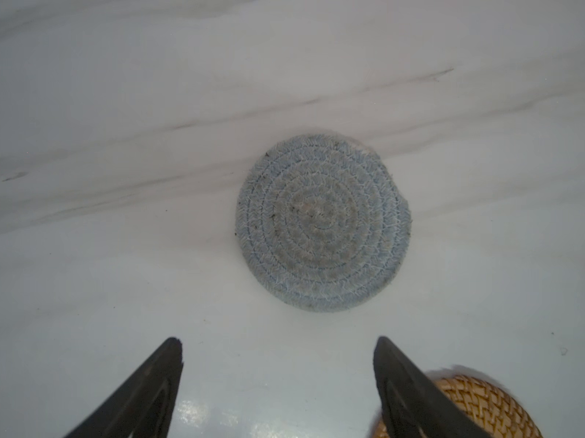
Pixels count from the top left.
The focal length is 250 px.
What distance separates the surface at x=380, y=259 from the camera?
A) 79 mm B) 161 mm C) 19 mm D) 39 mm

B) 161 mm

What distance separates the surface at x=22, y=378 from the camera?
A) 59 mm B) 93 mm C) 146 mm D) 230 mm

C) 146 mm

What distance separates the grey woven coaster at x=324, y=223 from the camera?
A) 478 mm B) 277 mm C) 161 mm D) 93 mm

C) 161 mm

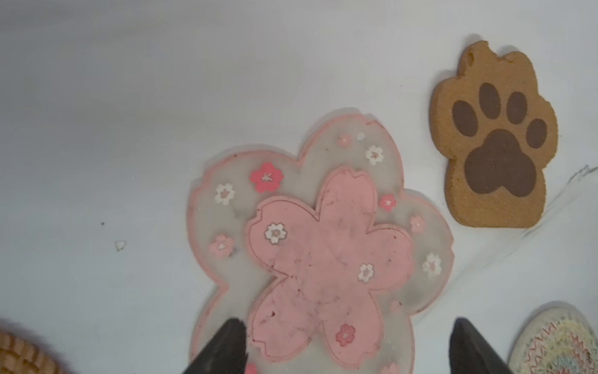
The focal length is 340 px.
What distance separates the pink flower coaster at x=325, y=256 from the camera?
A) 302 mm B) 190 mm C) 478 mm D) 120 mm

B) 190 mm

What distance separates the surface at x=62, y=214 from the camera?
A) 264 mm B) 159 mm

B) 159 mm

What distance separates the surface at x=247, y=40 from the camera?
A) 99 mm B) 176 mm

B) 176 mm

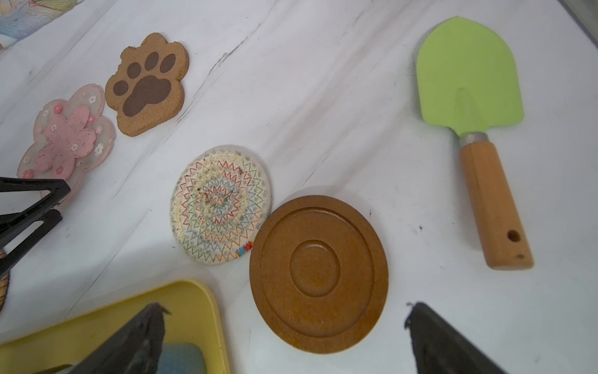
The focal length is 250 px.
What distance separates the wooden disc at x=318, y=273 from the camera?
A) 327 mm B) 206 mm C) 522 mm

B) 206 mm

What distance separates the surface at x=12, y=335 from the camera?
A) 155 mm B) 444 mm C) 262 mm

C) 262 mm

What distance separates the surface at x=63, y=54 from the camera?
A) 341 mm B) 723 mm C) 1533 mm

A) 341 mm

